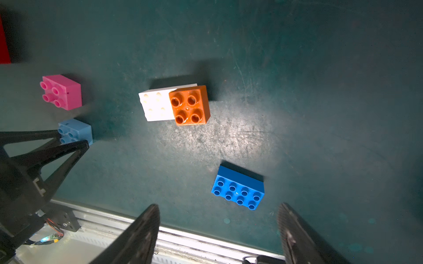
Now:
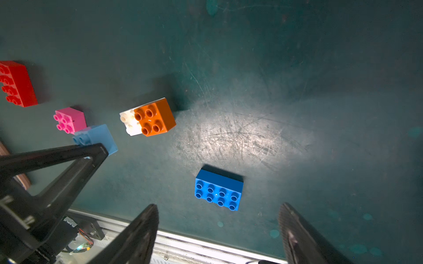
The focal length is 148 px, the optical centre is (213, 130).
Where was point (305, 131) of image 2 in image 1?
[340, 140]
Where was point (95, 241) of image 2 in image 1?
[66, 232]
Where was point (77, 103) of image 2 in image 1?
[72, 72]
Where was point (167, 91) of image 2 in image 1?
[203, 78]
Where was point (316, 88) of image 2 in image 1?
[362, 101]
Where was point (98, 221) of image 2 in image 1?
[74, 211]
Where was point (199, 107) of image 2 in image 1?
[236, 100]
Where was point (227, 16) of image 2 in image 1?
[295, 7]
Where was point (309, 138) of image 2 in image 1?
[342, 147]
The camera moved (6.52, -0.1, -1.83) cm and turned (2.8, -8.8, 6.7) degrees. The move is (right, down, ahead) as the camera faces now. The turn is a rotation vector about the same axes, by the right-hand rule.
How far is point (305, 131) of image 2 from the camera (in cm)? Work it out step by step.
In image 1: (340, 140)
Lens distortion: small
With the camera's turn undone = (340, 140) rotated by (-2.8, 8.8, -6.7) degrees = (387, 131)
Disparity in x = 387 - 305 = 82 px
Pixels from centre = 387 - 213 = 174 px
Depth = (focal length × move right - pixels from centre × move ahead) / disparity = (148 × 6.52 - 174 × (-1.83)) / 82 = (964.96 - (-318.42)) / 82 = 1283.38 / 82 = 15.7 cm
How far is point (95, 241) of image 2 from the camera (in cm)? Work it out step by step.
In image 1: (66, 232)
Lens distortion: small, but non-square pixels can throw off triangulation
Depth by eye ≈ 44.1 cm
